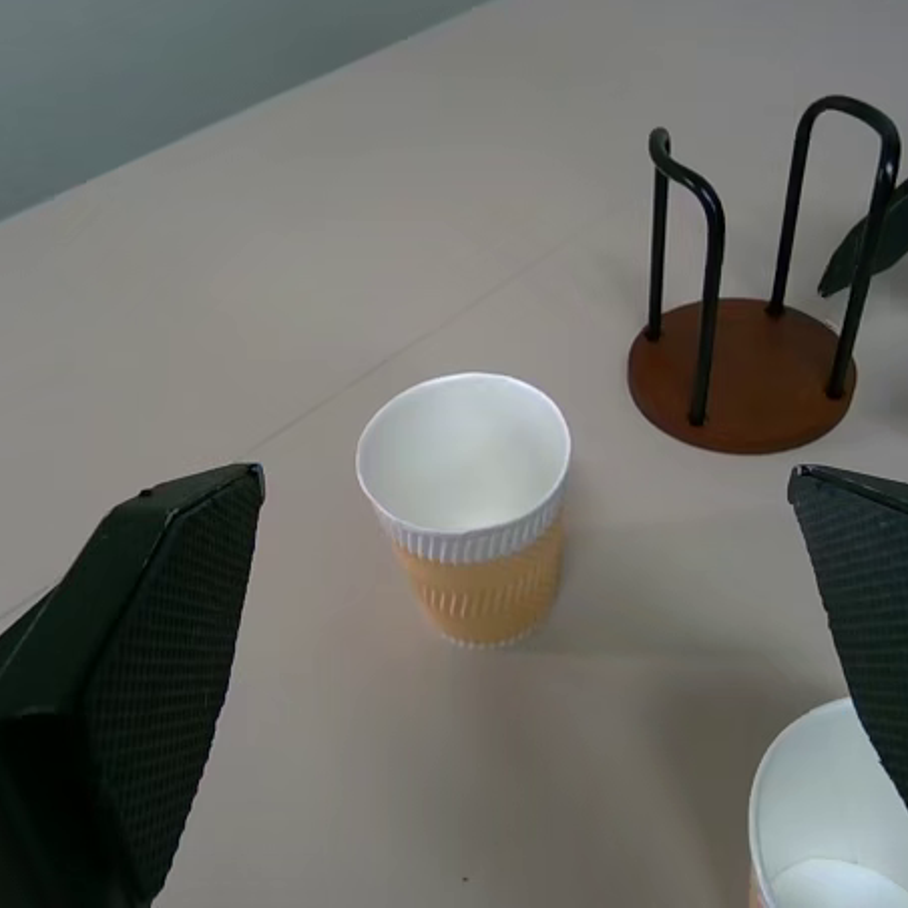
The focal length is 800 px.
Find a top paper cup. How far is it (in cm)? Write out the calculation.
Position in the image: (465, 457)
Opposite edges: (358, 469), (565, 469)
Size in the image = 565 - 358 = 207 px
Real size ≈ 7.0 cm
Depth = focal length × real size / size in the image = 800 × 7.0 / 207 = 27.1 cm
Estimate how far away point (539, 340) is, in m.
0.430
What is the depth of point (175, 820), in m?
0.074
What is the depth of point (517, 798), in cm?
26.2
